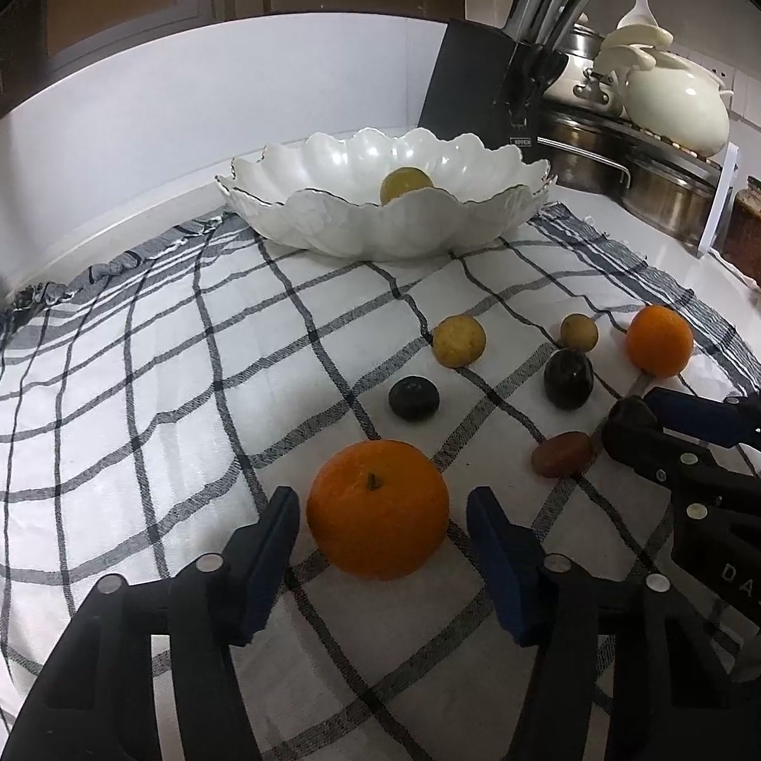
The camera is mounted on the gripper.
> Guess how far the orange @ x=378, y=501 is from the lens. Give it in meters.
0.10 meters
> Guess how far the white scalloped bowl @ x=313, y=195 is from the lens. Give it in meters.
0.17 meters
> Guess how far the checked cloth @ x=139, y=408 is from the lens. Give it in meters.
0.17 meters
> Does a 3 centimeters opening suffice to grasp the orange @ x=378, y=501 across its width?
No
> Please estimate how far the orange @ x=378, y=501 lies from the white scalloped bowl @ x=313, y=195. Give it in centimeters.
16 centimeters
